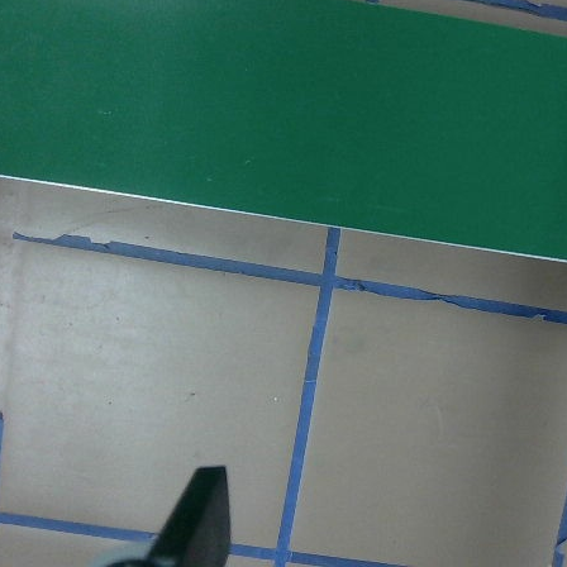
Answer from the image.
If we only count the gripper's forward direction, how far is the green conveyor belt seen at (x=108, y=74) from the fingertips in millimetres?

246 millimetres.

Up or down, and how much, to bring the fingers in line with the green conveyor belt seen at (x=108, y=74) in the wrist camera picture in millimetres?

Up: 157 millimetres.

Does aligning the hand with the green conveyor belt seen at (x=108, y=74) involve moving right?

No.

